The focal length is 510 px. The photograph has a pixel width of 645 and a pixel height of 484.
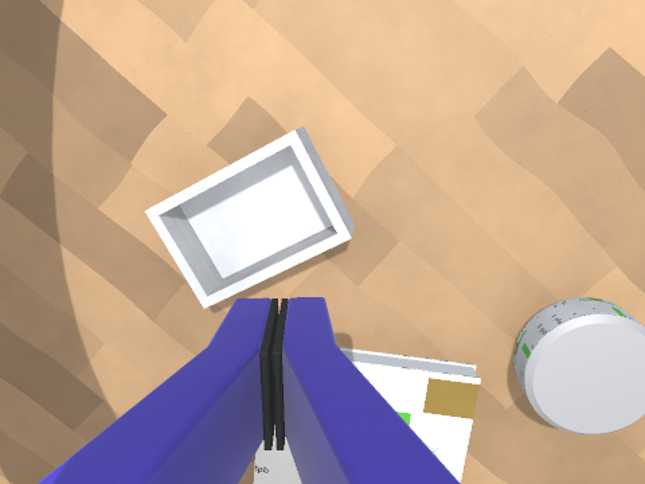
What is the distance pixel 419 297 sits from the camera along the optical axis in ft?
1.14

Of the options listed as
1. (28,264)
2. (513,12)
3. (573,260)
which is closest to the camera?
(513,12)

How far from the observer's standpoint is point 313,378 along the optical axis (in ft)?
0.31

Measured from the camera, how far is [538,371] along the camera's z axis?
31.5 cm

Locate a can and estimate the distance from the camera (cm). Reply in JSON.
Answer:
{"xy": [589, 366], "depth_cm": 31.0}

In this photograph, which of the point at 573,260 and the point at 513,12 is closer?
the point at 513,12

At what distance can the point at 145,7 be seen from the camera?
316mm

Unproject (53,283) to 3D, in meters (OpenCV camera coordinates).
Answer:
(-0.196, 0.030, 0.375)

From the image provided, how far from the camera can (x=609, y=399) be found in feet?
1.03

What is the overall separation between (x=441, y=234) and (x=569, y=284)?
0.09 metres

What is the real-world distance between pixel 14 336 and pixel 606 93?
44.4 cm

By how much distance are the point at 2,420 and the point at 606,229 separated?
0.47m

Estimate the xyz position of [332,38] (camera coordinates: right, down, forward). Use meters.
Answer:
(0.006, -0.123, 0.309)

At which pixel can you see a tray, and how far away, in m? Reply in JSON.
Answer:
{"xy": [253, 218], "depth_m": 0.342}

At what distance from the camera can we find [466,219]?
0.33 m

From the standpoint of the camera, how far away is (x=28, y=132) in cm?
34.6

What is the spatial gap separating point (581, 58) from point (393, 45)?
0.362 ft

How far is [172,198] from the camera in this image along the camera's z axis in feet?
1.01

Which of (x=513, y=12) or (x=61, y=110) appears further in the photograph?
(x=61, y=110)
